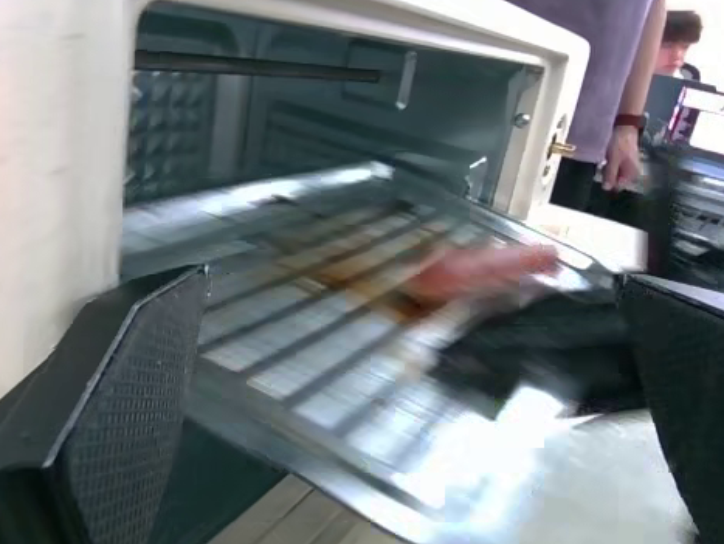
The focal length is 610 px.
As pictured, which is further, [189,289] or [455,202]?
[455,202]

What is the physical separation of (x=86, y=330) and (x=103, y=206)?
0.032m

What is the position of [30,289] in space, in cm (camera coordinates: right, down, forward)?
(-5.2, 0.3, 9.6)

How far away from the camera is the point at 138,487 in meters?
0.075

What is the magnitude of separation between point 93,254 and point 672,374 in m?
0.091

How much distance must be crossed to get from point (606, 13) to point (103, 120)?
94.7 cm

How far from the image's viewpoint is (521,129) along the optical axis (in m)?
0.351

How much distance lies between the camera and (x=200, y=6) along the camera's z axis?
4.61 inches

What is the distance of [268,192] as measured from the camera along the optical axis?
1.093 feet

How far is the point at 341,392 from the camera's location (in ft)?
0.554

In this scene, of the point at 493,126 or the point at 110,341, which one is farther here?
the point at 493,126

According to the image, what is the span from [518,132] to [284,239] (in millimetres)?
169

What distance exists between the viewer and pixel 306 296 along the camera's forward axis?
21.6 cm

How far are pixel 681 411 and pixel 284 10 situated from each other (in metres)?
0.114

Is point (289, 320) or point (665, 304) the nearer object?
point (665, 304)

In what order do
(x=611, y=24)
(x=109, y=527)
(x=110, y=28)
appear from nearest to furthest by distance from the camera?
(x=109, y=527), (x=110, y=28), (x=611, y=24)

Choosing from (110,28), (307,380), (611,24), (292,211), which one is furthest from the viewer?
(611,24)

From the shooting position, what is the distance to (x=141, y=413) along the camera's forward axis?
0.248 feet

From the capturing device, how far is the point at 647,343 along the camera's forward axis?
3.71 inches

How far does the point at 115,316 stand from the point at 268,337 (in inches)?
4.43

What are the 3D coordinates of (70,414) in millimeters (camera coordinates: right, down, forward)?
(-29, 14, 62)

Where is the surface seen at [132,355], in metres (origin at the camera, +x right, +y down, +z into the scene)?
(-0.027, 0.010, 0.073)

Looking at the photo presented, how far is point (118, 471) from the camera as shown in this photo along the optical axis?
0.228ft
